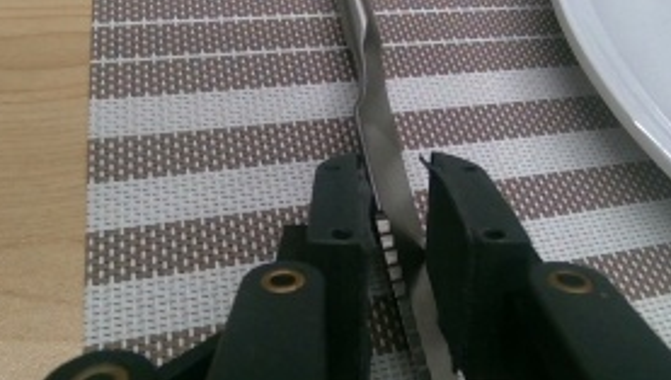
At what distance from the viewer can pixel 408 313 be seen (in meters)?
0.091

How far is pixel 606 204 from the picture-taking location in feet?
0.417

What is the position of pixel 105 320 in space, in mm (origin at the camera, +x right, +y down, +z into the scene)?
(-42, 24, 97)

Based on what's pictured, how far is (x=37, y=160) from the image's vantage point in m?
0.111

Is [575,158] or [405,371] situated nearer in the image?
[405,371]

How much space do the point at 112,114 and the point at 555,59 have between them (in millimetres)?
121

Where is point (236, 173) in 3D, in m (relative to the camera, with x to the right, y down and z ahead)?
(-0.022, -0.004, 0.117)

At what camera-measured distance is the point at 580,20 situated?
133mm

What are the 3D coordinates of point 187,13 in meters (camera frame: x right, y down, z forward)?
(-0.039, -0.047, 0.139)

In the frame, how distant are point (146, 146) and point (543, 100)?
10.3cm

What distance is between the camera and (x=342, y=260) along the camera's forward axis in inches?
2.82

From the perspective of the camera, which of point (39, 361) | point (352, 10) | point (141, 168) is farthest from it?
point (352, 10)

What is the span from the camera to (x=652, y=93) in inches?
5.63

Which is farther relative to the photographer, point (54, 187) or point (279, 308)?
point (54, 187)

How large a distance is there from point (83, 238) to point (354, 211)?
0.059 m

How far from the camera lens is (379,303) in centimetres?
9.3

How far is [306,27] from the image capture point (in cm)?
14.2

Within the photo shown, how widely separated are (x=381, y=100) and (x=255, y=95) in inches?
1.22

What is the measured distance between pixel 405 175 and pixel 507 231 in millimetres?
35

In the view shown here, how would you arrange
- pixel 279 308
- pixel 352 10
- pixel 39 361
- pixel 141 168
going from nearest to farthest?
pixel 279 308 → pixel 39 361 → pixel 141 168 → pixel 352 10

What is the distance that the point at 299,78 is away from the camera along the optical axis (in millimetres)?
133
